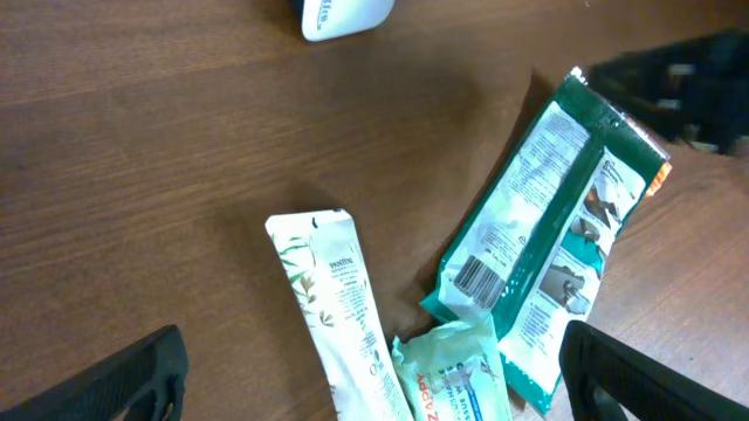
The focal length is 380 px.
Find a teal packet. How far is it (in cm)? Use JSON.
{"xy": [523, 259], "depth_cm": 31.5}
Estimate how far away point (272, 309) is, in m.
0.255
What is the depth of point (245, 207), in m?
0.266
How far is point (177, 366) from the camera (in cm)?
9.2
